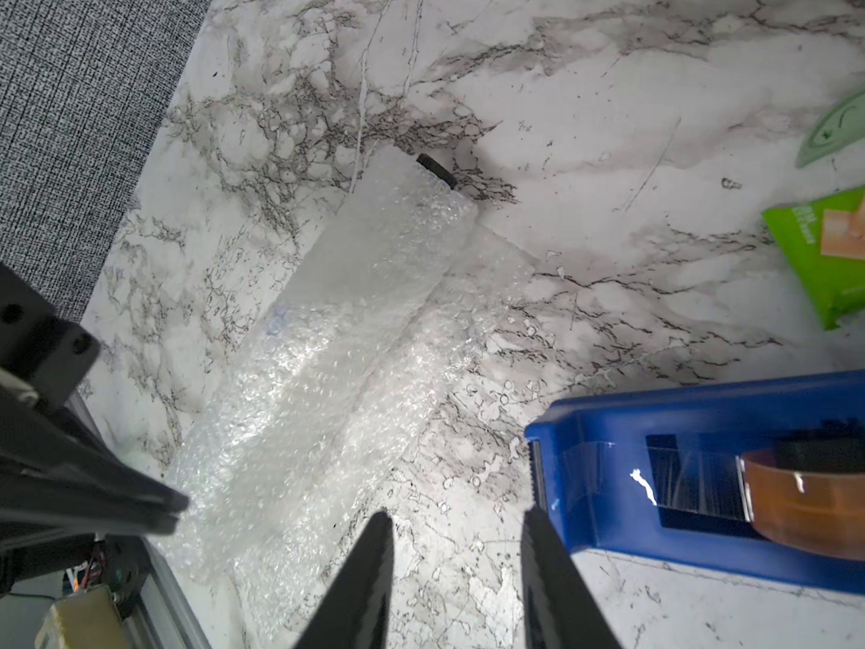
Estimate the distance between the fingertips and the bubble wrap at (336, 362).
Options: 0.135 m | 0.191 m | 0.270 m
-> 0.191 m
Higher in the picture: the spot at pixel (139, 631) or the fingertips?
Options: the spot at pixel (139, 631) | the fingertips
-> the fingertips
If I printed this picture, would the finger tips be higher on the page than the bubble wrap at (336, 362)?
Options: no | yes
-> no
